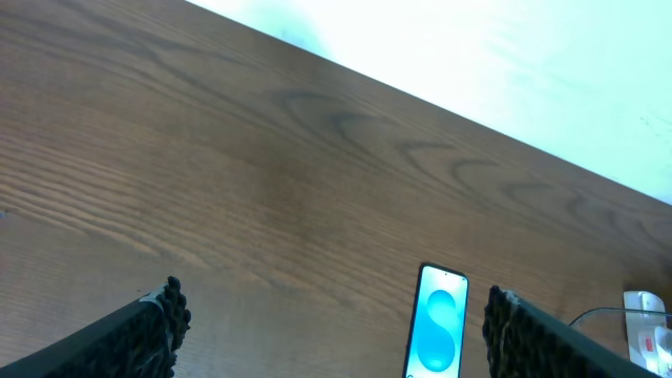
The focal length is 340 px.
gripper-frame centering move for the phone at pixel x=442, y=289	14 cm right, 26 cm down.
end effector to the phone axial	29 cm.
